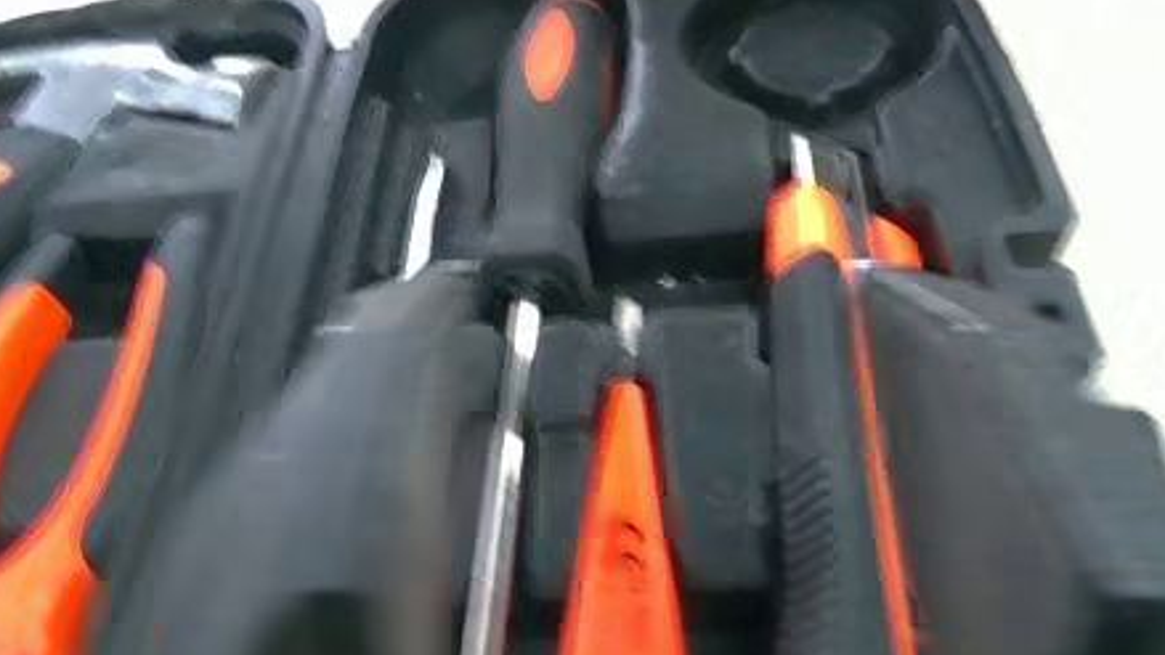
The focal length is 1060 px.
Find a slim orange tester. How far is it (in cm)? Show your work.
Position in the image: (614, 613)
Endpoints: (566, 615), (680, 618)
Apparent span = √((680 - 566)² + (618 - 615)²) = 114 px
True span ≈ 1.7 cm
Depth = focal length × true span / apparent span = 1060 × 1.7 / 114 = 15.8 cm
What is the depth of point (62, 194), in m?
0.235
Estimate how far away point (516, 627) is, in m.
0.163
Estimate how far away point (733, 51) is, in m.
0.241
